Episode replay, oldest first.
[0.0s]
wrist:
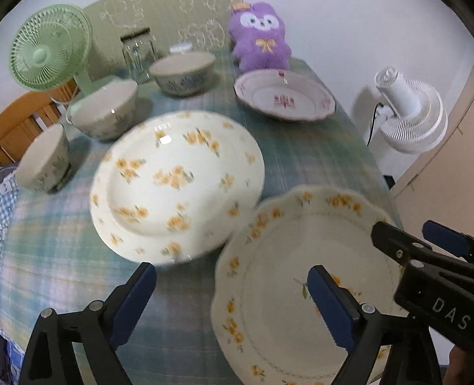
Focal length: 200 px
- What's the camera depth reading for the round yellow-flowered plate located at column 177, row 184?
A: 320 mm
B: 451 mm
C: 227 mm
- C
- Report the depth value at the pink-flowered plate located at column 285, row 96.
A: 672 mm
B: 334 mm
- B
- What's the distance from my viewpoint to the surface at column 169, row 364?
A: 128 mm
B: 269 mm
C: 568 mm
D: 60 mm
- A
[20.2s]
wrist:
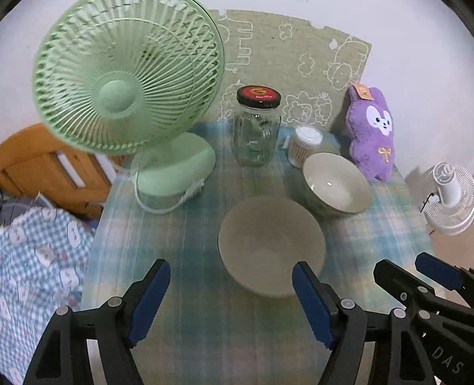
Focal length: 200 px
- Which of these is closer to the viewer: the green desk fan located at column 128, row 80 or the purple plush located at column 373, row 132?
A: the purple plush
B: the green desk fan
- B
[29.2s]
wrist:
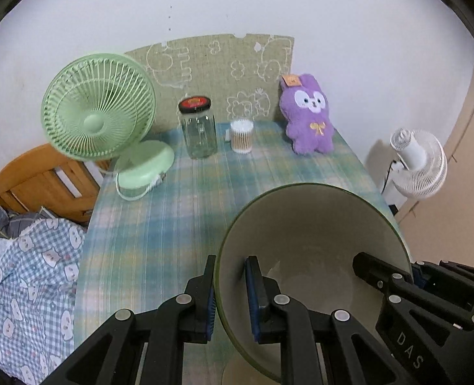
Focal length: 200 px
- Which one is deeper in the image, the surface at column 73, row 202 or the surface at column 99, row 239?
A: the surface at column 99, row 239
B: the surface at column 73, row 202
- B
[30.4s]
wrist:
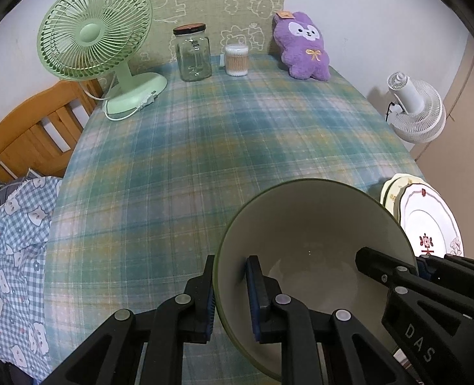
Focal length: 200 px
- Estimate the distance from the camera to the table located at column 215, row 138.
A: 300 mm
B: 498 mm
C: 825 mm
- A
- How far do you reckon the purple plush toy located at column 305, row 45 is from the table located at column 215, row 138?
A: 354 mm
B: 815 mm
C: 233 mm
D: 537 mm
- A
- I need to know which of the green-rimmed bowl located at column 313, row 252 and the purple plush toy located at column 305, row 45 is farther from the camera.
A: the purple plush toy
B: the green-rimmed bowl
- A
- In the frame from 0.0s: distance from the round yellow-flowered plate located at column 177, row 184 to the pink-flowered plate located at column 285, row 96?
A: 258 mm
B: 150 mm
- A
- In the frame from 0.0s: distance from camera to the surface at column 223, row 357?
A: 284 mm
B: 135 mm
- B
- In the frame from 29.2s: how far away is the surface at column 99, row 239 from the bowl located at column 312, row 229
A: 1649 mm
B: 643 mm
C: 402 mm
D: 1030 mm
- C
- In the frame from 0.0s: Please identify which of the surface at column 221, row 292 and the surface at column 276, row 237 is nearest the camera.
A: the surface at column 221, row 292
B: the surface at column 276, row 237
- A
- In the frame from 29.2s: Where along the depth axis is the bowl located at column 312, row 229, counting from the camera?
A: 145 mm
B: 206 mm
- A
